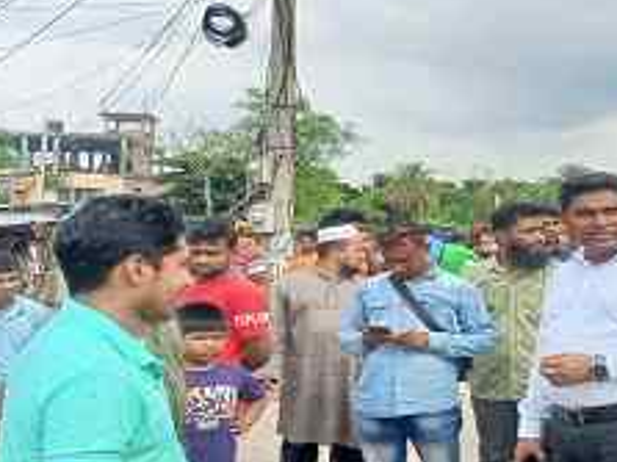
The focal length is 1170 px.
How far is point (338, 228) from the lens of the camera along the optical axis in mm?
6922

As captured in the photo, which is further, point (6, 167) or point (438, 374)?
point (6, 167)

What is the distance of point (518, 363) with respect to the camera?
19.4 feet

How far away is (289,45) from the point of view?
40.6ft

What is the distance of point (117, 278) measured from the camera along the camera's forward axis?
241 centimetres

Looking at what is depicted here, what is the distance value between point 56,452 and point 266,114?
35.1 ft

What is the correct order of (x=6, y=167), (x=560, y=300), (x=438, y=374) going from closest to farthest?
(x=560, y=300) < (x=438, y=374) < (x=6, y=167)

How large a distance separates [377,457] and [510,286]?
1132 millimetres

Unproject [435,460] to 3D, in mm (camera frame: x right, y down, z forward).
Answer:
(604, 1081, 5513)

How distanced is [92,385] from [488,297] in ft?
13.5

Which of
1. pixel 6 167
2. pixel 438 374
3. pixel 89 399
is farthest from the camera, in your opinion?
pixel 6 167

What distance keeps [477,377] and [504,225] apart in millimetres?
808

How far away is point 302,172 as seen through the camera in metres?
40.4

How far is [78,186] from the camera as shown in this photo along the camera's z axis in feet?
210

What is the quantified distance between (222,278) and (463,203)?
46883mm

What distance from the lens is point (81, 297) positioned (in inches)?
95.6

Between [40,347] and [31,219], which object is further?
[31,219]

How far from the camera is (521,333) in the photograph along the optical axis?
5.94m

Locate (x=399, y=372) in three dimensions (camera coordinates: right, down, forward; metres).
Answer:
(0.44, 0.67, 5.56)

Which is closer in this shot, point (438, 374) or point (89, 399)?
point (89, 399)

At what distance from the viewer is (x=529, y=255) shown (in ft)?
19.9

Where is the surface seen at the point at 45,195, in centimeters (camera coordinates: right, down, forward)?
(-1272, -182, 5980)

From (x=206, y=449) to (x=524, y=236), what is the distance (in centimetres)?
197
